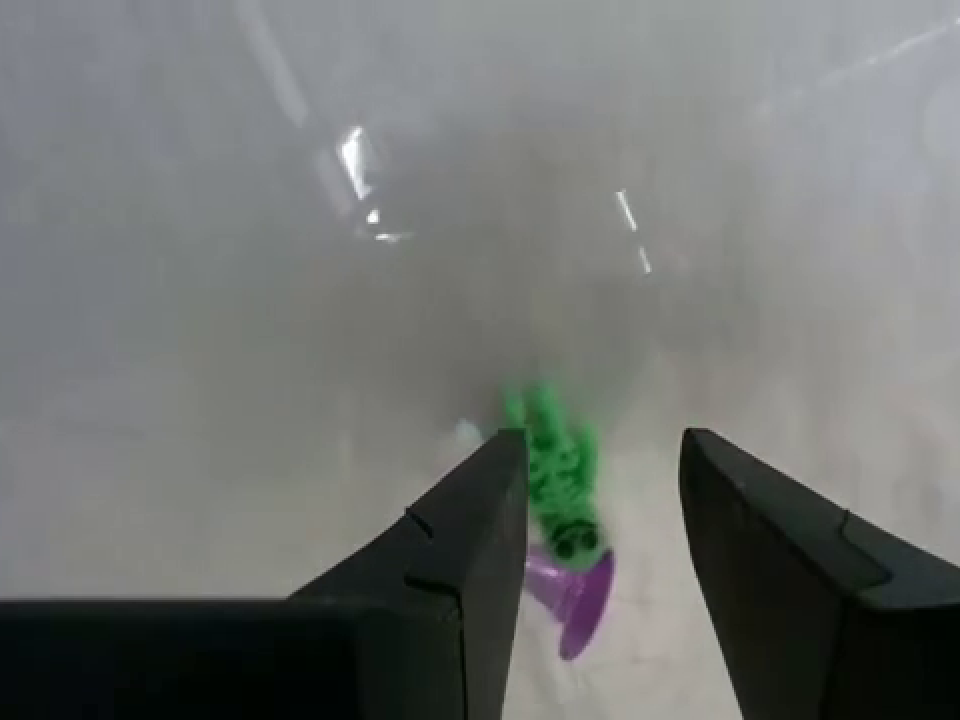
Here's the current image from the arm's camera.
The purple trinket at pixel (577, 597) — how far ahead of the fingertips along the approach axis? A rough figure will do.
9 mm

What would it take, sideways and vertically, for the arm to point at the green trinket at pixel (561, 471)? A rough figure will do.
10 mm left and 6 mm down

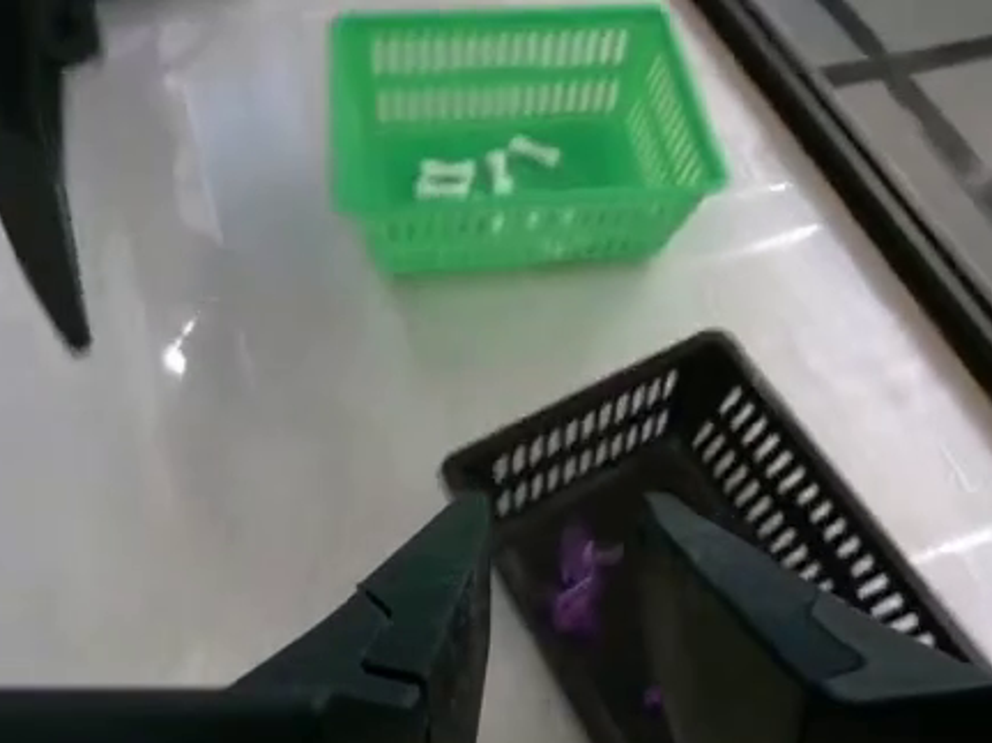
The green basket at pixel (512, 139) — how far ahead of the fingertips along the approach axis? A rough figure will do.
290 mm

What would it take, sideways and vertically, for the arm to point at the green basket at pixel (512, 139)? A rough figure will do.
10 mm left and 50 mm up

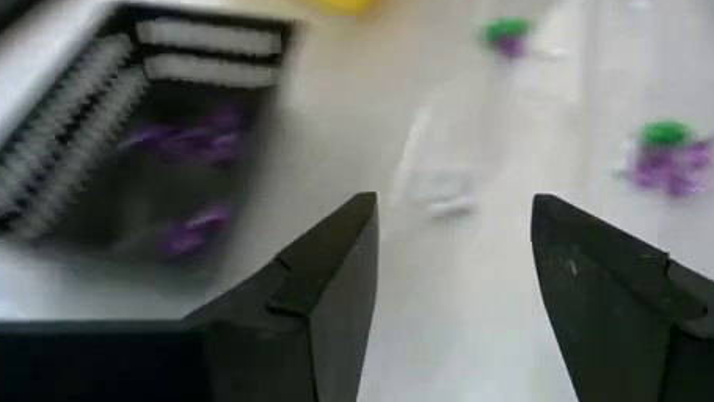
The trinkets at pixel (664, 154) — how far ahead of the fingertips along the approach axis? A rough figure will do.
189 mm

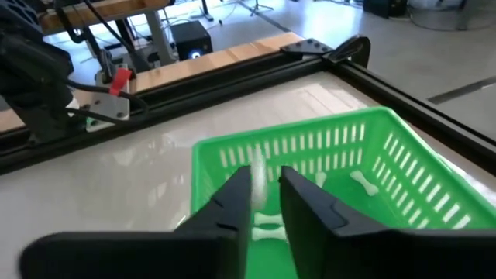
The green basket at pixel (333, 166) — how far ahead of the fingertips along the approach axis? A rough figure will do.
93 mm

